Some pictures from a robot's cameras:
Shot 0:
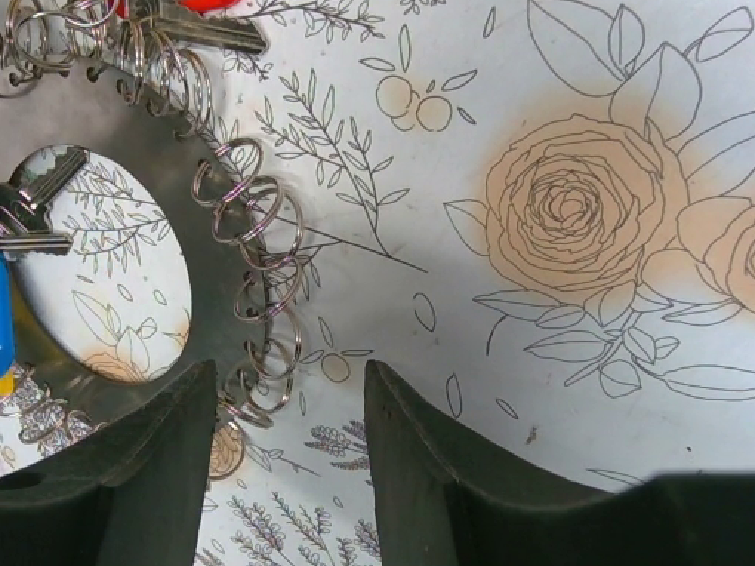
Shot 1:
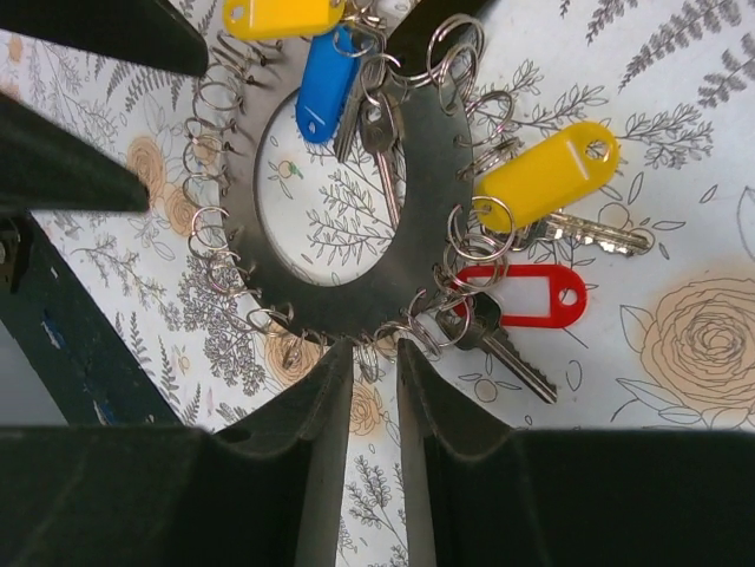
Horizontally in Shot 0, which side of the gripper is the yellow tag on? Left.
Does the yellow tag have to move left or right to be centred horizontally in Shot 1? Left.
